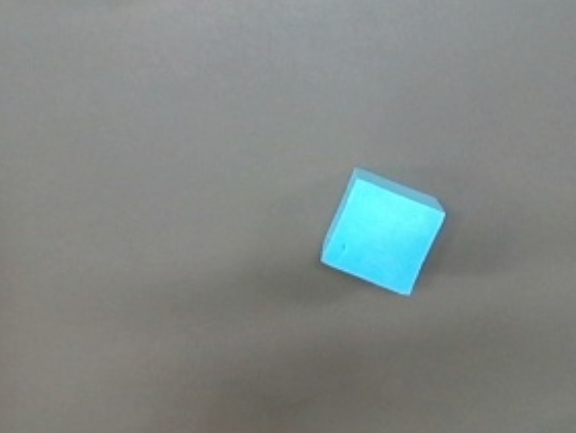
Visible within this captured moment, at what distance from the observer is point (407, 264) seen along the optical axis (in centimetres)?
50.5

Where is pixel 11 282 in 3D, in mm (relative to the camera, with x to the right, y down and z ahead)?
(-206, 49, 588)

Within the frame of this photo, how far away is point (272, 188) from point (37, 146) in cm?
17.2

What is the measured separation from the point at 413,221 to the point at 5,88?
303mm

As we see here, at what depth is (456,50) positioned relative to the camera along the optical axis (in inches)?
21.17

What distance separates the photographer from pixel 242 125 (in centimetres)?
55.6

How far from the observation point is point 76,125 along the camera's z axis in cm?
56.4

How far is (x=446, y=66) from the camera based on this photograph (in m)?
0.54

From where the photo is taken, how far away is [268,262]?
0.57 meters

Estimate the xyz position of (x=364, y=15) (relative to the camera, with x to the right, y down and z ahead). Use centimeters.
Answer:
(5.2, -13.8, 53.7)

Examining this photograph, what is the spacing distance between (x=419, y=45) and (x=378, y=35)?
0.094 feet

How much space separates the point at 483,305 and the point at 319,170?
152 millimetres

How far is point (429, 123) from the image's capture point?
0.55 m

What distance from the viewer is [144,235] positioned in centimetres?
57.5

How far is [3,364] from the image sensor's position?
1.969ft

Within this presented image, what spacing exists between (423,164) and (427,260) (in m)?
0.07

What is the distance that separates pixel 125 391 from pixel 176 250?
117 millimetres

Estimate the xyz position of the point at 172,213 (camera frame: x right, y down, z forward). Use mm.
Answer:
(-83, -3, 571)
